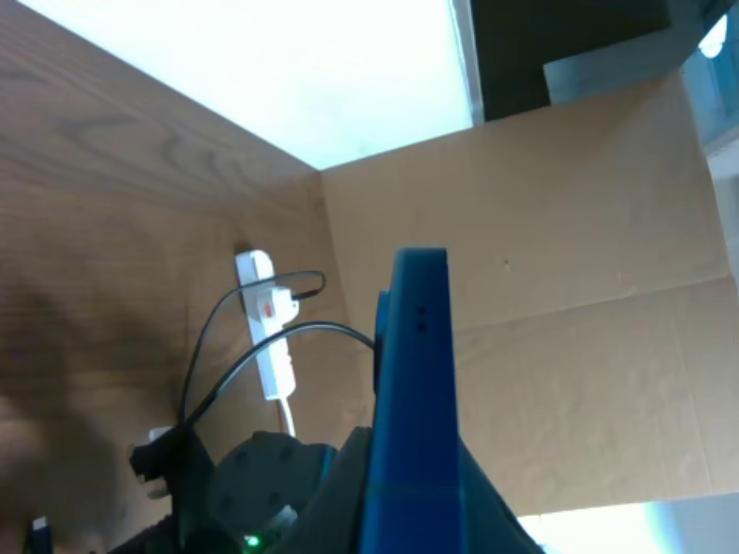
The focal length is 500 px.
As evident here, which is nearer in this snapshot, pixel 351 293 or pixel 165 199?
pixel 165 199

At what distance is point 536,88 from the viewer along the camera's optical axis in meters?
0.976

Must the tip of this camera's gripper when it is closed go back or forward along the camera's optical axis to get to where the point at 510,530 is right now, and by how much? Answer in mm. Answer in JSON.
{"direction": "back", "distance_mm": 37}

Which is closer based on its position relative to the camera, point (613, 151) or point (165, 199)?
point (165, 199)

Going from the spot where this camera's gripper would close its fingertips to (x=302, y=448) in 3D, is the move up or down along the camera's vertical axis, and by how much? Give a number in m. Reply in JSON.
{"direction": "down", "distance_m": 0.064}

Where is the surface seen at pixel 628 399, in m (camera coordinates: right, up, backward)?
(0.505, -0.239, -0.932)

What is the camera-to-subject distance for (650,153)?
2.988 feet

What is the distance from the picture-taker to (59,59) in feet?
1.606

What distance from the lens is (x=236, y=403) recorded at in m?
0.643

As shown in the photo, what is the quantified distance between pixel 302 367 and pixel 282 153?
0.410 m

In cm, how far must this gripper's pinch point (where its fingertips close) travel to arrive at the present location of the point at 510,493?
102.6

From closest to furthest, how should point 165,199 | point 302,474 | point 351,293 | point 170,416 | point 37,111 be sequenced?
1. point 302,474
2. point 37,111
3. point 170,416
4. point 165,199
5. point 351,293

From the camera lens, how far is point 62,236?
447mm

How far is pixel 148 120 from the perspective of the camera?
0.600 m

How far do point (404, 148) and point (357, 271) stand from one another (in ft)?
0.924

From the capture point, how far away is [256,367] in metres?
0.708

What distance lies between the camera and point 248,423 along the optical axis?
0.659 metres

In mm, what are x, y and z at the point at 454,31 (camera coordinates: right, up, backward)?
(113, 324, -651)

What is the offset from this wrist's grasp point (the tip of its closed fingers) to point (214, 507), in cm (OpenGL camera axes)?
(-8.9, -9.0, -17.9)

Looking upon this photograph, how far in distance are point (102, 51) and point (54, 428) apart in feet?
1.272

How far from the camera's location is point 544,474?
97.6 cm

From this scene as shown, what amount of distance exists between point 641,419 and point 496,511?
103.3 centimetres

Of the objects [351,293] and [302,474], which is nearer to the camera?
[302,474]

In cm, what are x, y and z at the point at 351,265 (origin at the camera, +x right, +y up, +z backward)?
(-3.6, 2.5, -109.8)

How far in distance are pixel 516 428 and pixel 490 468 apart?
0.329ft

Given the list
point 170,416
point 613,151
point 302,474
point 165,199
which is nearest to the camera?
point 302,474

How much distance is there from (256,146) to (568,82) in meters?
0.615
